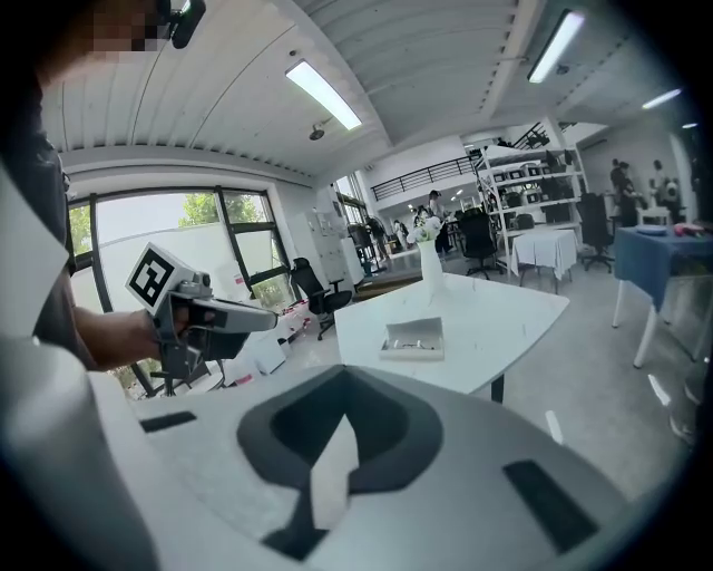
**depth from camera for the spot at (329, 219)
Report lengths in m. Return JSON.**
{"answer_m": 3.19}

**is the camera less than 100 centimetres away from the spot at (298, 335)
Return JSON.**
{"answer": false}

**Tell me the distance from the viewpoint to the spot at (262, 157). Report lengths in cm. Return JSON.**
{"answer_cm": 214}

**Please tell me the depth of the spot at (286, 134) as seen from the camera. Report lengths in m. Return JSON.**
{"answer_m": 1.82}

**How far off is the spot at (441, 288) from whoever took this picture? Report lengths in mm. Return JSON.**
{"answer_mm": 696}

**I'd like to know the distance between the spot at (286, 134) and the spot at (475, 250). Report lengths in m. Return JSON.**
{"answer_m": 3.41}

